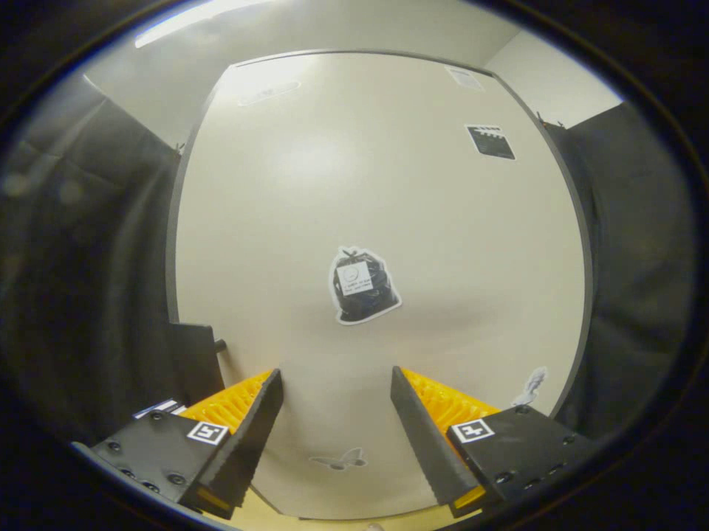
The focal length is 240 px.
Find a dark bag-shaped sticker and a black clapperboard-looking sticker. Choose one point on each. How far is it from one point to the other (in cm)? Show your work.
Dark bag-shaped sticker: pixel (365, 297), depth ≈ 15.1 cm
Black clapperboard-looking sticker: pixel (487, 135), depth ≈ 15.5 cm
Offset across the image ≈ 20.0 cm
Depth offset = 15.5 − 15.1 = 0.4 cm
Straight-line distance = √(offset across the image² + depth offset²) = √(20.0² + 0.4²) = 20.0 cm
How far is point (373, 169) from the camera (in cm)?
15.9
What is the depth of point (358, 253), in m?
0.15
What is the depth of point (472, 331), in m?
0.14
